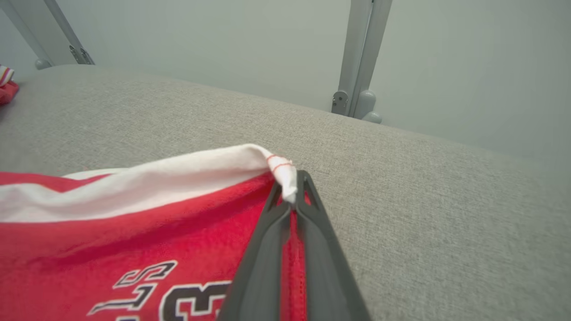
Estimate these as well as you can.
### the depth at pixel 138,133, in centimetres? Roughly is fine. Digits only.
21

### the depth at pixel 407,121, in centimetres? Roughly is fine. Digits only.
52

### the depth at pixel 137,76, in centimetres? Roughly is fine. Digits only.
32

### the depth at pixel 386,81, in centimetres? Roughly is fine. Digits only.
48

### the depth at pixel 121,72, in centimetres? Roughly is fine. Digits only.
33

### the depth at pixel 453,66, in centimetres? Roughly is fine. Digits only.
41

